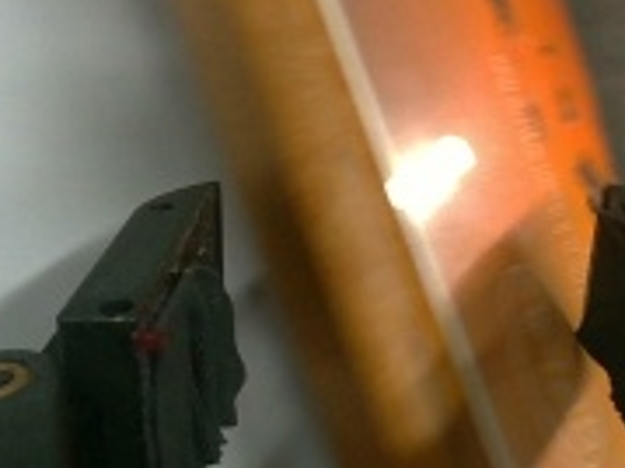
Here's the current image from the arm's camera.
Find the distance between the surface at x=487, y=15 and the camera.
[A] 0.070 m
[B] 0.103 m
[B]
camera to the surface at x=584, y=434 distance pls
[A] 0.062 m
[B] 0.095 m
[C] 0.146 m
[B]
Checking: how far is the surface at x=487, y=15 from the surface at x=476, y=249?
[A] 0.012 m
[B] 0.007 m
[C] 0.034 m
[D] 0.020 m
[C]
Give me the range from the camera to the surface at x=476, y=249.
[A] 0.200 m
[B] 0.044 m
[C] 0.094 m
[C]
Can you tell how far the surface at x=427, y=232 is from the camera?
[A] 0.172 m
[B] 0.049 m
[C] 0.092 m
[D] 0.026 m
[C]
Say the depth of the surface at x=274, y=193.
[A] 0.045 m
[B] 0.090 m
[B]
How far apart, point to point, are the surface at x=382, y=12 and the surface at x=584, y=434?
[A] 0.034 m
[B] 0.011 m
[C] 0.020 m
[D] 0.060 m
[D]
